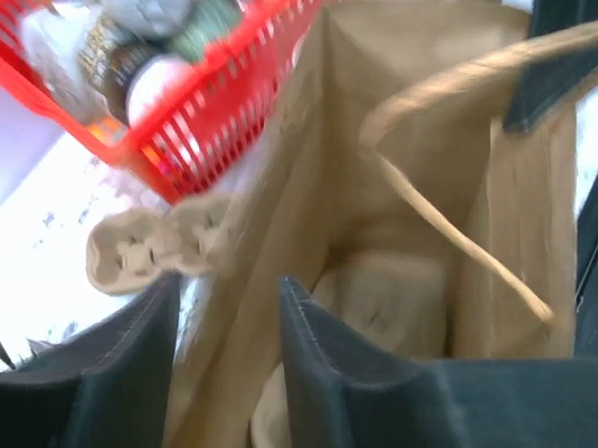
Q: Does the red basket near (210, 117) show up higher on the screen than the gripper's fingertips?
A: Yes.
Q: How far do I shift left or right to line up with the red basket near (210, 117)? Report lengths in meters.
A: Estimate: 0.034 meters left.
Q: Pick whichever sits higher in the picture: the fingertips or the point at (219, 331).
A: The fingertips are higher in the picture.
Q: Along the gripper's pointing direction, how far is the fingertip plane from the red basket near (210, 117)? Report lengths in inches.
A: Looks like 12.9 inches.
